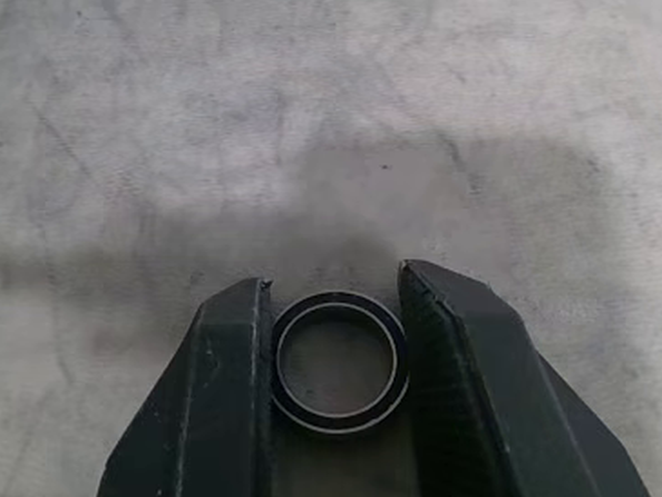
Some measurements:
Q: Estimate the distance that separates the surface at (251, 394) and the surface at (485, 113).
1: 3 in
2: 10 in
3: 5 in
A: 1: 3 in
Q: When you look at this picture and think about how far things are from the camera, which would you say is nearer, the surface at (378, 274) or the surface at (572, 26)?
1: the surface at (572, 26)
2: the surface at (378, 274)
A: 2: the surface at (378, 274)
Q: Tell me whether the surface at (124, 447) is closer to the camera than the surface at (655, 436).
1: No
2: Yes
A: 2: Yes
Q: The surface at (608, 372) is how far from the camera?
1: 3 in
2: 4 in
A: 2: 4 in
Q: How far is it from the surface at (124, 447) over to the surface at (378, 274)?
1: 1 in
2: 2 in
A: 2: 2 in
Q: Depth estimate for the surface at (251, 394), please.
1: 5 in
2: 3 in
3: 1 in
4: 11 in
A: 2: 3 in
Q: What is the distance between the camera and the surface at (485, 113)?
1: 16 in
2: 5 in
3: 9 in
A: 2: 5 in
